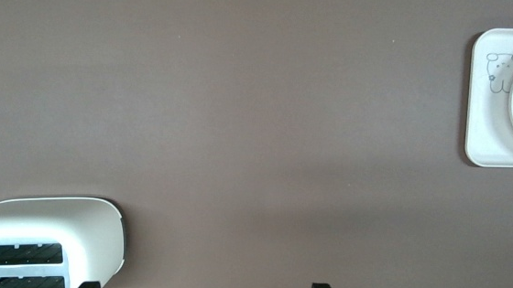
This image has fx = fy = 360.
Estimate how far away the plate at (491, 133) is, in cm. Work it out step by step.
Physical size ≈ 22.2 cm
Edge pixels: (491, 29), (491, 166)
Apparent size = 166 - 29 = 137 px
Depth = focal length * physical size / apparent size = 360 * 22.2 / 137 = 58.3 cm
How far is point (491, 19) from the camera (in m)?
0.570
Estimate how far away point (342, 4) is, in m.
0.566
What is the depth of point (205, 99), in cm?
57.8
